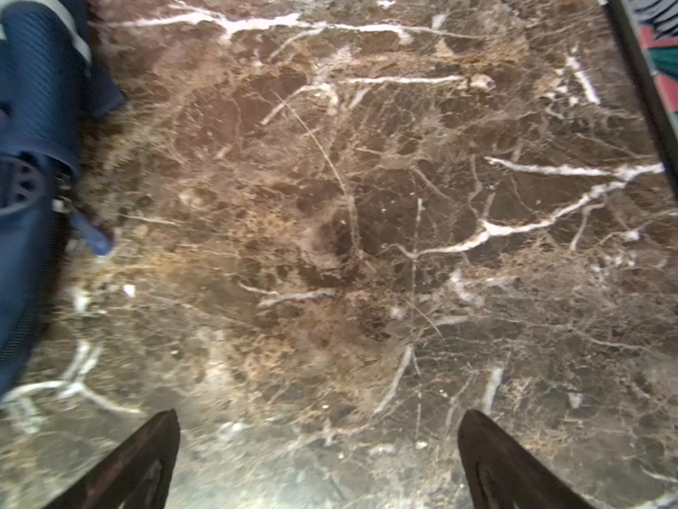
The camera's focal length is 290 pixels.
Pixel 647,27 lies at roughly 24.4 centimeters from the camera.
Out of pixel 602,319 and pixel 92,369, the one further from the camera is pixel 602,319.
The straight-line distance between pixel 215,190 and pixel 92,369 is 12.7 centimeters.
